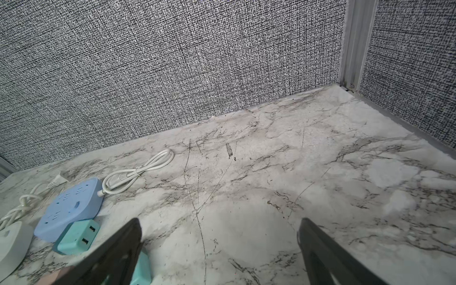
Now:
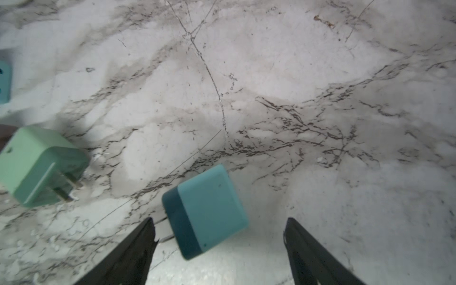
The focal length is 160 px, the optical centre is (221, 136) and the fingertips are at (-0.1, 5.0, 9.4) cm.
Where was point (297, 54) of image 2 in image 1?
[257, 227]
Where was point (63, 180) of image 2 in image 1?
out of view
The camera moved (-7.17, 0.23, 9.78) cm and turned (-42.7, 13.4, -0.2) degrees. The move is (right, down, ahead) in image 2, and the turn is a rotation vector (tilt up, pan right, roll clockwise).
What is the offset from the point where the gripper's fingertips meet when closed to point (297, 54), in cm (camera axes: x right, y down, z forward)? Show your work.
Same point in image 1: (257, 227)
Lens distortion: small
With the camera's turn undone = (257, 227) rotated by (42.7, -13.4, 0.2) degrees = (215, 98)
Disparity in x = 215 - 297 = -82 px
Pixels from centre = 215 - 221 = -6 px
Depth = (focal length · move right - pixels from centre · move ahead) / disparity = (160 · (-7.17) - (-6) · 9.78) / (-82) = (-1147.2 - (-58.68)) / (-82) = -1088.52 / (-82) = 13.3 cm
Right of the camera ≈ 6.4 cm
Down from the camera ≈ -6.4 cm
Offset = (right, down, depth) - fingertips = (6.4, -6.4, 13.3) - (-0.1, 5.0, 9.4) = (6.5, -11.4, 3.9) cm
Between the fingers? no
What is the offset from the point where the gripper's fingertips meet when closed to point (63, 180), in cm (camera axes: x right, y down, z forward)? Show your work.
Same point in image 1: out of view, so can't triangulate
Depth by eye ≈ 12.2 cm
Right of the camera ≈ -12.1 cm
Down from the camera ≈ 3.2 cm
Offset = (right, down, depth) - fingertips = (-12.1, 3.2, 12.2) - (-0.1, 5.0, 9.4) = (-12.0, -1.8, 2.8) cm
Between the fingers? no
